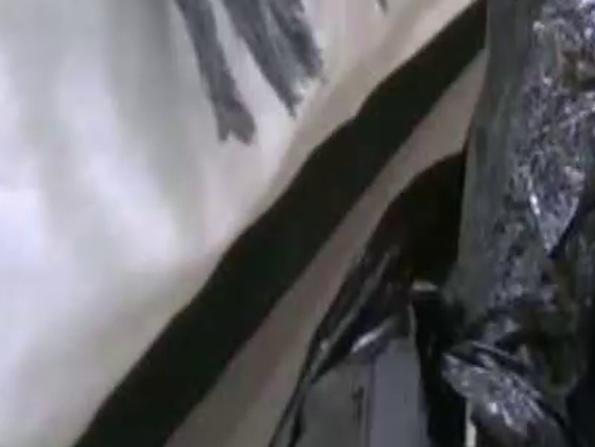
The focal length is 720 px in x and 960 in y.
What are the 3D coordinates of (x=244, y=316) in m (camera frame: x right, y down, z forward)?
(-0.031, 0.043, 0.453)

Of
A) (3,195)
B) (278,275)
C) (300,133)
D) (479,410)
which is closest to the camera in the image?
(479,410)

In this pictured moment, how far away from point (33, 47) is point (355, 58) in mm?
178

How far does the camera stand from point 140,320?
300mm

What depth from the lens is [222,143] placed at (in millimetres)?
318

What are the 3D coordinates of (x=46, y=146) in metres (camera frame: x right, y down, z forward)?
(-0.083, -0.018, 0.264)

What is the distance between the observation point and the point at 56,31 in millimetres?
263

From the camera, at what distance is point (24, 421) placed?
268 millimetres

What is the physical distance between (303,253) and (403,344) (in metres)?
0.361

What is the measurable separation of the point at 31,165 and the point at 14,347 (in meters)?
0.046

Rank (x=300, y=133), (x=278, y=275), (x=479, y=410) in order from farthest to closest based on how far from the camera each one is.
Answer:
(x=278, y=275), (x=300, y=133), (x=479, y=410)

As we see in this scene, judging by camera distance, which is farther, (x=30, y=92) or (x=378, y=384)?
(x=30, y=92)

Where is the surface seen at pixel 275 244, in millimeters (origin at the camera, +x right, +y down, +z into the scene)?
(-12, 10, 458)

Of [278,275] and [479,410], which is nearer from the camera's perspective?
[479,410]

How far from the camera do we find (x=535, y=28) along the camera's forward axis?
127 millimetres

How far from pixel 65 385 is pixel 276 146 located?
12.6 cm

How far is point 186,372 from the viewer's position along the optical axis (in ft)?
1.369

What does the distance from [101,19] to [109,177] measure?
4.2 cm

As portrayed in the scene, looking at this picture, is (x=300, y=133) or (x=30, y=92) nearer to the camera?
(x=30, y=92)

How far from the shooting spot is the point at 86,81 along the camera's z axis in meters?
0.272

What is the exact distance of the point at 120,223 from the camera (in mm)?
286

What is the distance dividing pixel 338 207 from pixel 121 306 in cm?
24.2

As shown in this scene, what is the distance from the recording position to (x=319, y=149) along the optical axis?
0.460 metres
